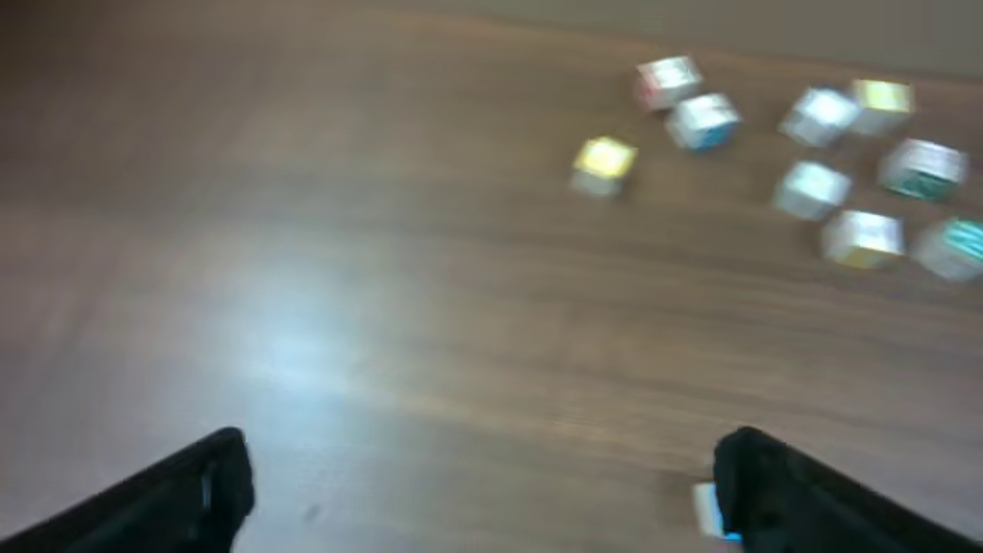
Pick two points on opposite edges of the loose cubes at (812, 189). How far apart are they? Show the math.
True size: about 4.3 cm
Edge pixels: (799, 219), (823, 166)
Size in pixels = sqrt((823 - 799)^2 + (219 - 166)^2) = 58 px
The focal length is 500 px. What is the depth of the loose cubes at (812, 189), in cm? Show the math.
Distance = focal length * true size / size in pixels = 500 * 4.3 / 58 = 37.1 cm
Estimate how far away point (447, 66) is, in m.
0.471
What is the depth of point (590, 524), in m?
0.318
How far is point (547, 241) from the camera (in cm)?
39.7
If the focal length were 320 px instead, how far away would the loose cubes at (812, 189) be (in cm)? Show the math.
Distance = focal length * true size / size in pixels = 320 * 4.3 / 58 = 23.7 cm
